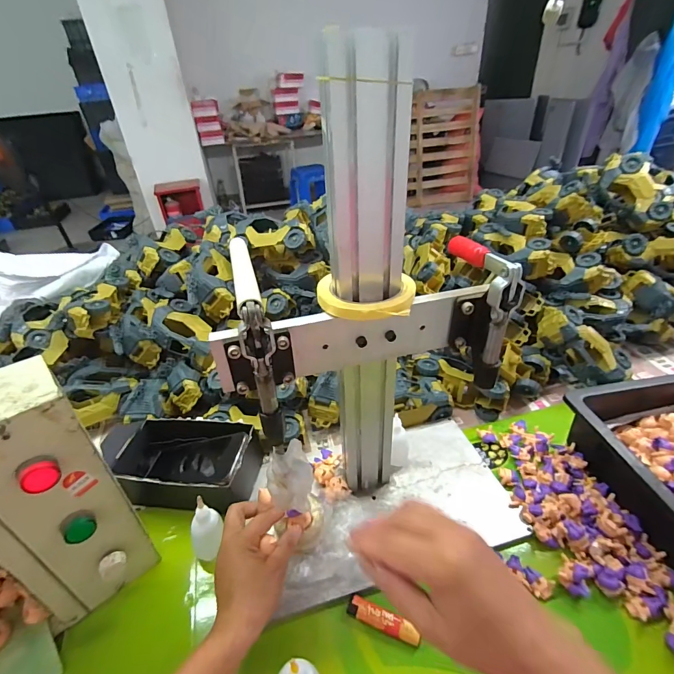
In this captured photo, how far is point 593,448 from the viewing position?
515 mm

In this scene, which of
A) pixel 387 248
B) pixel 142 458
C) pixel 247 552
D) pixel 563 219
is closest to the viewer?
pixel 387 248

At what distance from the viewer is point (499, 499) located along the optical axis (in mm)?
506

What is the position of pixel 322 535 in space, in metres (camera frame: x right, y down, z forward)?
(-0.018, 0.247, 0.457)

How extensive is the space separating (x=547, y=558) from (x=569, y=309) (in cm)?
41.1

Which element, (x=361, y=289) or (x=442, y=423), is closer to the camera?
(x=361, y=289)

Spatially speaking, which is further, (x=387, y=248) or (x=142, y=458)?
(x=142, y=458)

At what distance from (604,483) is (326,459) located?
38.1 cm

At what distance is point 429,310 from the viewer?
0.368 m

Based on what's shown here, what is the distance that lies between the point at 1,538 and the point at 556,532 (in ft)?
1.920

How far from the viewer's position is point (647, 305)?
27.56 inches

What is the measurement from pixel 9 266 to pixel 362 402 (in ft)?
2.596

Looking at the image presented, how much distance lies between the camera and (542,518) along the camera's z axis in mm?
471

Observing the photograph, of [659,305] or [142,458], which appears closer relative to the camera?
[142,458]

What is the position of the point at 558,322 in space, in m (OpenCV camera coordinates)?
(0.377, -0.024, 0.642)

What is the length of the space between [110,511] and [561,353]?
27.88 inches

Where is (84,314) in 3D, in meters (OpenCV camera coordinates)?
(-0.429, -0.037, 0.620)

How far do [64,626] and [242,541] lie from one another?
23.3 centimetres

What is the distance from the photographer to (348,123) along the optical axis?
0.264 m

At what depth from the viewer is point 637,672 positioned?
14.41 inches

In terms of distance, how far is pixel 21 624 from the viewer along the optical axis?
1.290ft

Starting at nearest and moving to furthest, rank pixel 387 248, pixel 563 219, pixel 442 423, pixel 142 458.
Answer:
pixel 387 248
pixel 142 458
pixel 442 423
pixel 563 219

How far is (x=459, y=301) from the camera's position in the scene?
0.366 metres
